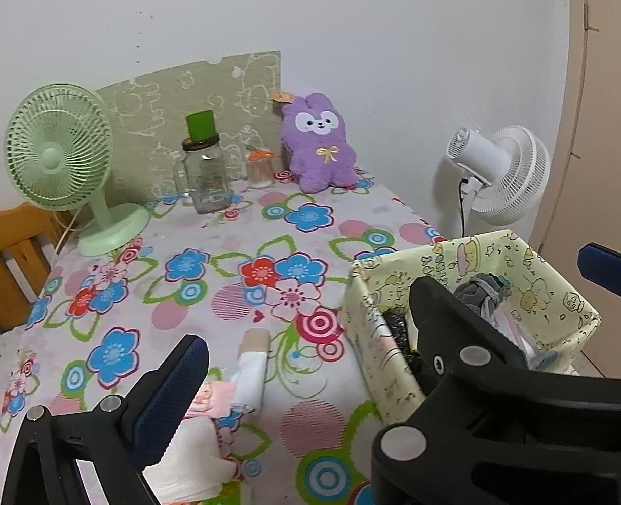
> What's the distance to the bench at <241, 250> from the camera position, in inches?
About 18.4 inches
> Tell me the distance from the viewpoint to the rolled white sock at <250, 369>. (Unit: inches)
About 11.0 inches
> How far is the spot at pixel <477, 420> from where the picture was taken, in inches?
About 1.9 inches
